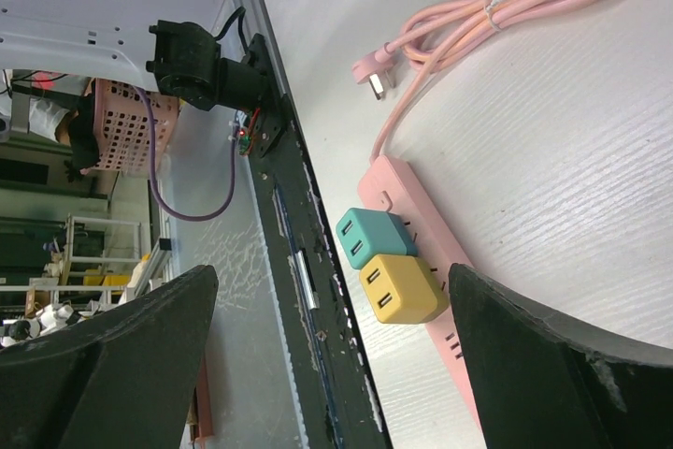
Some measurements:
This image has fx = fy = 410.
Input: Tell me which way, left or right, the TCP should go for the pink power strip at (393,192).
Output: Right.
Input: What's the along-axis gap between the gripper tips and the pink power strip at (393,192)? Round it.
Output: About 14 centimeters.
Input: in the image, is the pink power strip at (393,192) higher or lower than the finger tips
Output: Higher.
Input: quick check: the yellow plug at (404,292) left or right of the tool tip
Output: Right.
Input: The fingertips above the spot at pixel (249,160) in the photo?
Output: No.
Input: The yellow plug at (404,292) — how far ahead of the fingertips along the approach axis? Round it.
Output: About 4 centimeters.
